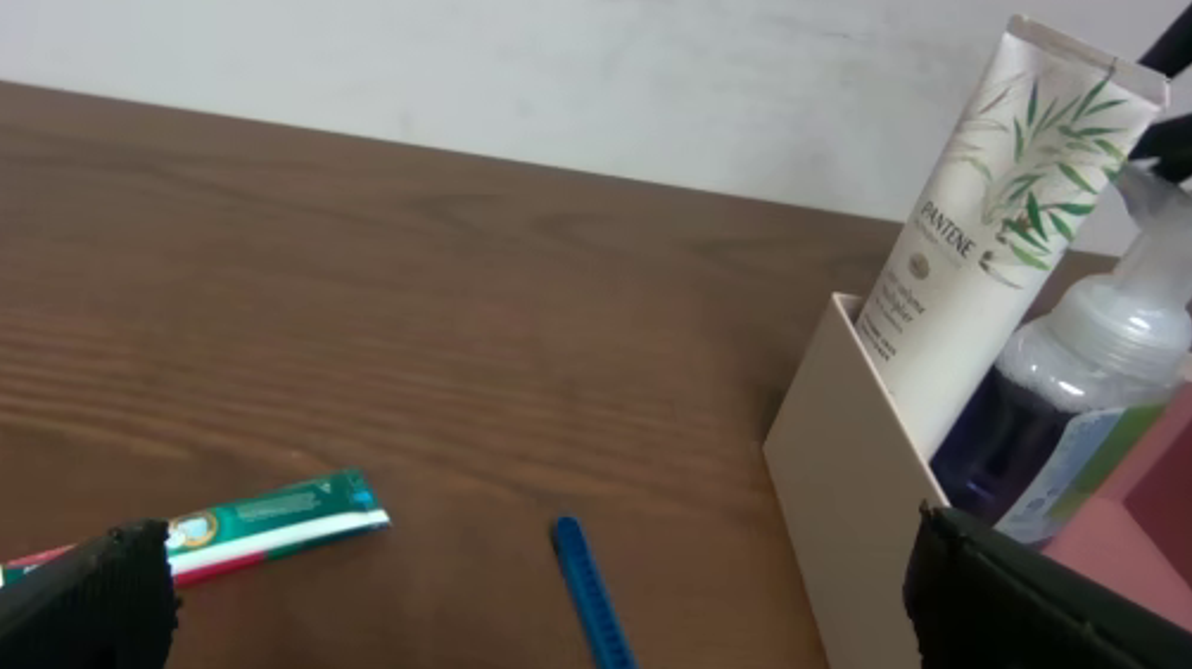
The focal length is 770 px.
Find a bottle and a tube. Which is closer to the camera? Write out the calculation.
Bottle: at (1076, 387), depth: about 27.8 cm
Tube: at (1067, 103), depth: about 23.3 cm
Depths: 23.3 < 27.8
Closer: tube
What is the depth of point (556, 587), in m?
0.287
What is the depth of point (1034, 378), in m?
0.281
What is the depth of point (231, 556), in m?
0.260
